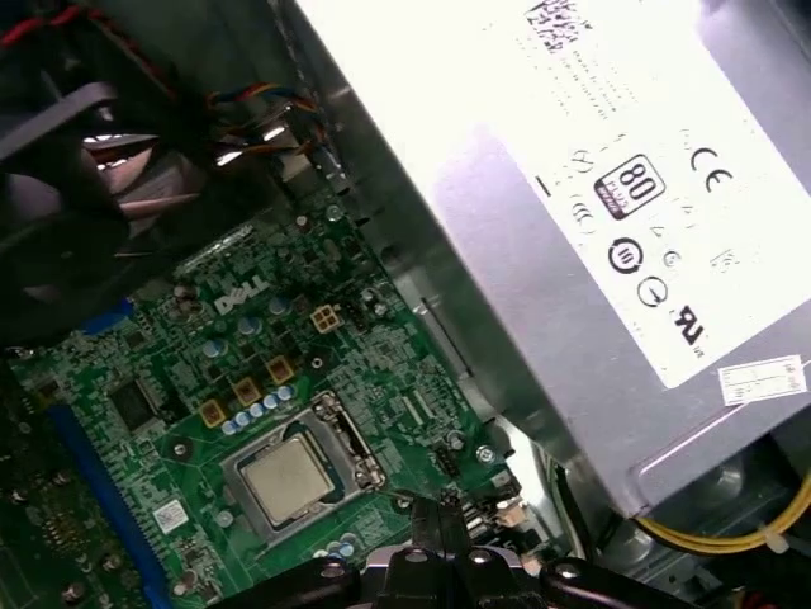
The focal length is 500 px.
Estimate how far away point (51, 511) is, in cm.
19.4
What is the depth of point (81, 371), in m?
0.234
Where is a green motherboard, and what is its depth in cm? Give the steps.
Location: (262, 400)
Endpoints: (130, 510), (423, 331)
Span in the image = sqrt((423 - 130)^2 + (510 - 331)^2) = 343 px
Actual span ≈ 16.0 cm
Depth = focal length * actual span / span in the image = 500 * 16.0 / 343 = 23.3 cm
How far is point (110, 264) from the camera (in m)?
0.176
